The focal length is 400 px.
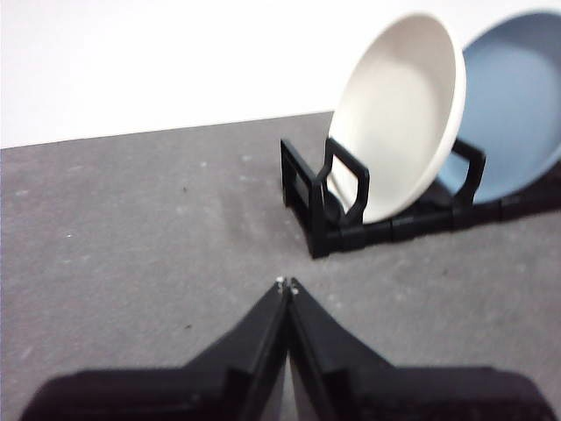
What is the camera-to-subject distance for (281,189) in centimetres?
50.6

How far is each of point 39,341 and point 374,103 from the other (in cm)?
38.4

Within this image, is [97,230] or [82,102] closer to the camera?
[97,230]

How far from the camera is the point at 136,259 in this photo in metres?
0.384

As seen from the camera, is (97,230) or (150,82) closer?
(97,230)

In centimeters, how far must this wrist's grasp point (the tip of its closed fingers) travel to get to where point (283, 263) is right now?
23.6

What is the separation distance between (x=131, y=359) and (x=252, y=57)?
0.597m

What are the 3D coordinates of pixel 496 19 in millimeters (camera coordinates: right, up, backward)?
(427, 390, -814)

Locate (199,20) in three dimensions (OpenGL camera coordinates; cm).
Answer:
(-14.9, 32.5, -68.3)

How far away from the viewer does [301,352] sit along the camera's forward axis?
0.304 feet

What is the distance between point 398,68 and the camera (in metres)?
0.416

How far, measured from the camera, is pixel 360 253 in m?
0.376

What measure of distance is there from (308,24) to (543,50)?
43.5cm

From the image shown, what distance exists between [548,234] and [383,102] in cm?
21.0

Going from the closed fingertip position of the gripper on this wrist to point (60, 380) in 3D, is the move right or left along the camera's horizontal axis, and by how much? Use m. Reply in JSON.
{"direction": "left", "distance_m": 0.032}

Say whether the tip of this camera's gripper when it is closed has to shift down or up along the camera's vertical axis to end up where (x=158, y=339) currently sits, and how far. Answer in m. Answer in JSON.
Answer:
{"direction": "down", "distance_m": 0.068}

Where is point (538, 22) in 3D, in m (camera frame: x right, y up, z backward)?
(0.251, 0.189, -0.397)

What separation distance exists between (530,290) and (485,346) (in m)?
0.081

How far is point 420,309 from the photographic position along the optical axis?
30.6cm

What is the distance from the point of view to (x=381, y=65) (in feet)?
1.423

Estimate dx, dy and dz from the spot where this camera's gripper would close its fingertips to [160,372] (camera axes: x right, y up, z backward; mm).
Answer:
(-18, 4, 76)

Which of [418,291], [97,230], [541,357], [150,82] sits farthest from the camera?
[150,82]

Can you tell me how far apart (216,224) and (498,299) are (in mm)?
278

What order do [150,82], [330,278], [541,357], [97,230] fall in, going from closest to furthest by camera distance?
[541,357] → [330,278] → [97,230] → [150,82]

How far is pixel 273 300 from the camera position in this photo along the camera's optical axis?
0.366 feet

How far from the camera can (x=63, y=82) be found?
2.212ft

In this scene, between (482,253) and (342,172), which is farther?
(342,172)
